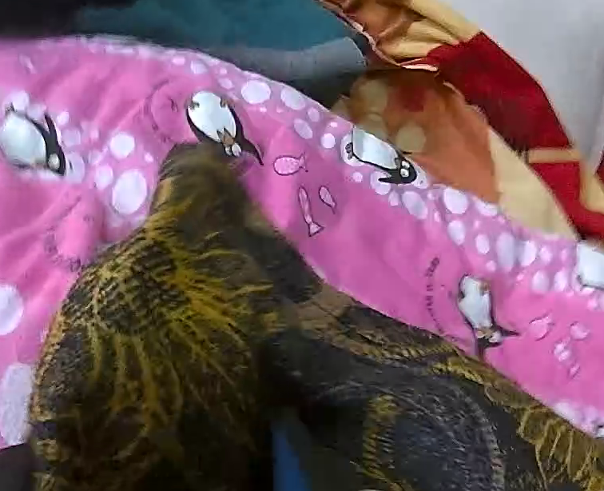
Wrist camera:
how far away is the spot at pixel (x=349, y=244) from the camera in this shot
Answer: about 26.2 cm
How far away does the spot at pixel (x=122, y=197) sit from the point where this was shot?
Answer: about 20.6 cm
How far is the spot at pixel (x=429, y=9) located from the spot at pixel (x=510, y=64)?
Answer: about 9.0 cm
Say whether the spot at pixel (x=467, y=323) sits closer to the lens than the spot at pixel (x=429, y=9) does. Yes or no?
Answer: yes
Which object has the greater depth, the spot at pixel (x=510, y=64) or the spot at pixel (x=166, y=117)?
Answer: the spot at pixel (x=510, y=64)
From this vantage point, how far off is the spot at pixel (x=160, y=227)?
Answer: about 11.0 cm
